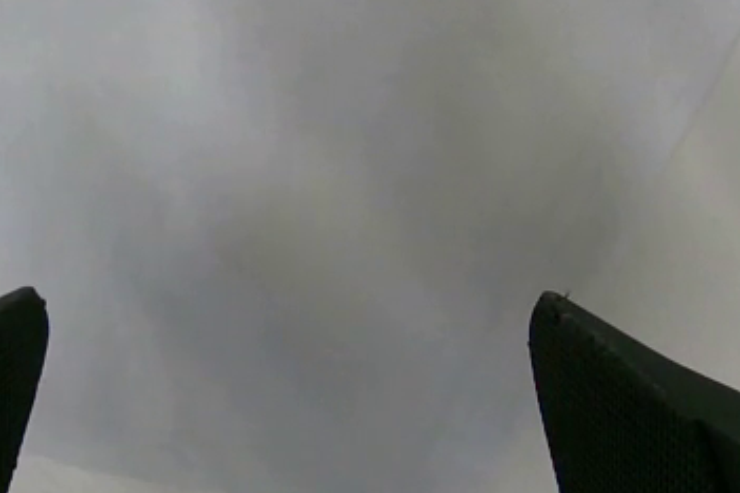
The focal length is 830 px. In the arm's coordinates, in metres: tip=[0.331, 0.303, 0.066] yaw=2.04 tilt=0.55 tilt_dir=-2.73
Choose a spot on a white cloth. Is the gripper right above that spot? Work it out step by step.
White cloth: at (283, 34)
Where the gripper would land: (288, 215)
Gap right in the picture ≈ -0.001 m
Gap up in the picture ≈ 0.043 m
Picture right, in the arm's axes = (cos(yaw), sin(yaw)) = (cos(2.04), sin(2.04)) = (-0.452, 0.892)
Picture up, in the arm's axes = (-sin(yaw), cos(yaw)) = (-0.892, -0.452)
Move = gap right × picture right + gap up × picture up = -0.001 × (-0.452, 0.892) + 0.043 × (-0.892, -0.452) = (-0.038, -0.020) m
Target = tip + move = (0.331, 0.303) + (-0.038, -0.020) = (0.293, 0.283) m
Length of the move = √((-0.038)² + (-0.020)²) = 0.043 m
Lined up (within 0.02 m)? 0.043 ≥ 0.02, so no
